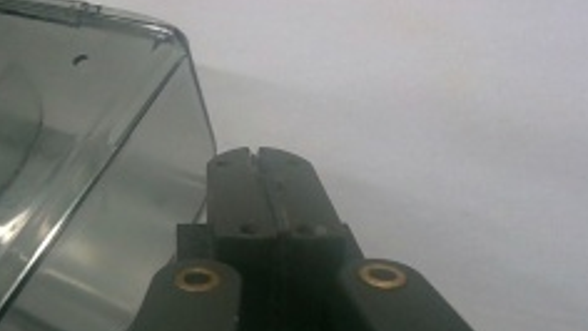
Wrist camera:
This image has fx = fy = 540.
pixel (x=247, y=6) depth from viewpoint:
192 millimetres
camera range gap pixel (x=439, y=267) over pixel (x=222, y=307):
62 millimetres
which nearer pixel (x=494, y=150) vs pixel (x=193, y=265):
Pixel (x=193, y=265)
Euclidean distance pixel (x=222, y=307) to pixel (x=439, y=267):
75 millimetres
lens-to-pixel (x=384, y=172) distance:
146 millimetres
depth to pixel (x=482, y=190):
140 millimetres
point-to-point distance pixel (x=482, y=190)–pixel (x=247, y=6):
102 millimetres
